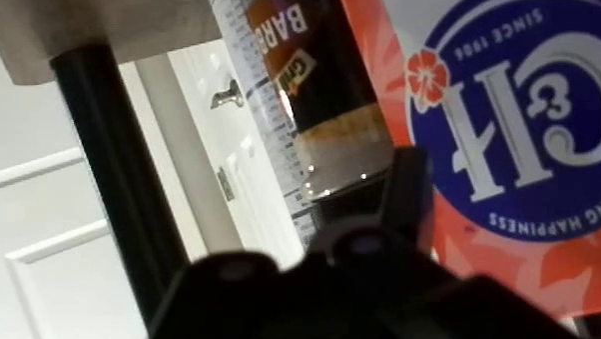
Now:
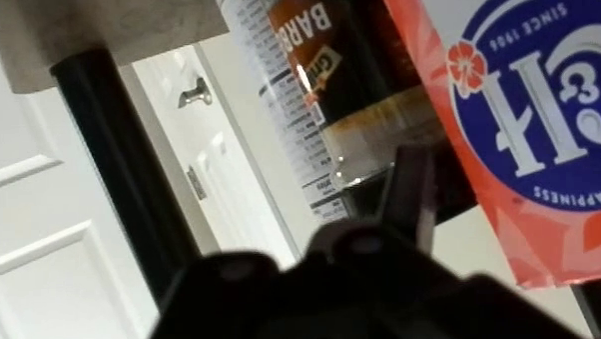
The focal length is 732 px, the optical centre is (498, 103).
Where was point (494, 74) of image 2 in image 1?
[457, 86]
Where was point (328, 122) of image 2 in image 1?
[299, 130]
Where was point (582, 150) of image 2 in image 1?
[547, 172]
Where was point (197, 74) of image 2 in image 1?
[230, 76]
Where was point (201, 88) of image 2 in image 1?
[233, 90]
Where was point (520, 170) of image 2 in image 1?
[476, 194]
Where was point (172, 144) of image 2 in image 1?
[204, 144]
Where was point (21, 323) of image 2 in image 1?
[48, 311]
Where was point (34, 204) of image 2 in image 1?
[68, 195]
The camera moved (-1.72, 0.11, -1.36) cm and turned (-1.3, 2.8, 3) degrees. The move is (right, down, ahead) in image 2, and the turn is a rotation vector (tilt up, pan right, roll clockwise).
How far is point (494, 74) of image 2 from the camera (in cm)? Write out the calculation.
Same point in image 1: (457, 86)
Lens distortion: small
Without the rotation = (457, 86) rotated by (1.3, -2.8, -3) degrees = (420, 72)
Parallax in x = 420 - 494 = -74 px
Pixels from centre = 420 - 498 = -78 px
Depth = (focal length · move right - pixels from centre · move ahead) / parallax = (732 · (-1.72) - (-78) · (-1.36)) / (-74) = (-1259.04 - 106.08) / (-74) = -1365.12 / (-74) = 18.4 cm
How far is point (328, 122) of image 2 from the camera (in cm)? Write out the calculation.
Same point in image 1: (299, 130)
Lens distortion: small
Without the rotation = (299, 130) rotated by (1.3, -2.8, -3) degrees = (261, 125)
Parallax in x = 261 - 328 = -67 px
Pixels from centre = 261 - 498 = -237 px
Depth = (focal length · move right - pixels from centre · move ahead) / parallax = (732 · (-1.72) - (-237) · (-1.36)) / (-67) = (-1259.04 - 322.32) / (-67) = -1581.36 / (-67) = 23.6 cm
